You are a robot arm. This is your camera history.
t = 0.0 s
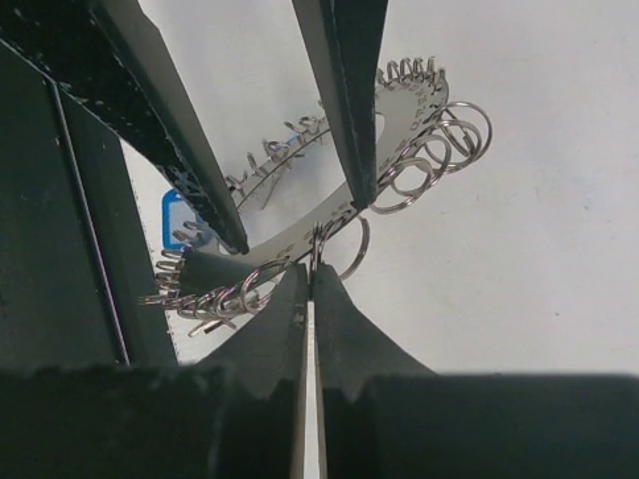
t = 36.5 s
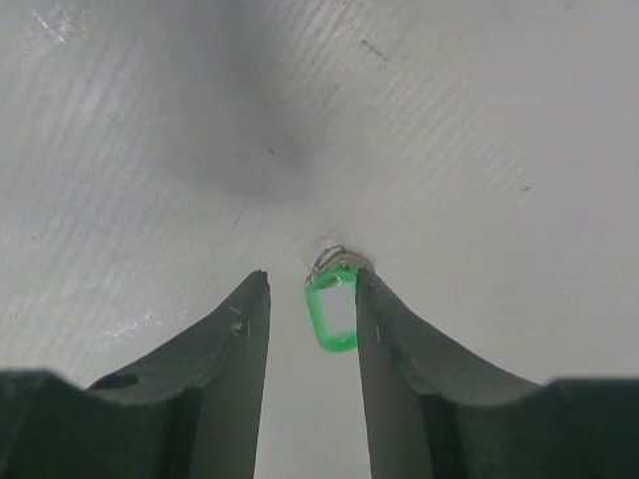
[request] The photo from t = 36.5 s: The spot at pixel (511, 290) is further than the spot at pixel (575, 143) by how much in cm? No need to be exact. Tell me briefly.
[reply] The spot at pixel (511, 290) is farther by 4 cm.
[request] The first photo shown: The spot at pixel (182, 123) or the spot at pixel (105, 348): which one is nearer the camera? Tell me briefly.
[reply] Pretty sure it's the spot at pixel (182, 123).
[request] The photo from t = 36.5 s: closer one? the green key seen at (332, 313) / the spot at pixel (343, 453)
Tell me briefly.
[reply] The green key seen at (332, 313) is in front.
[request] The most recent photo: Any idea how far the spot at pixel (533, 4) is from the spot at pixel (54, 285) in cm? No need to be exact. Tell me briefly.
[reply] Close to 18 cm.
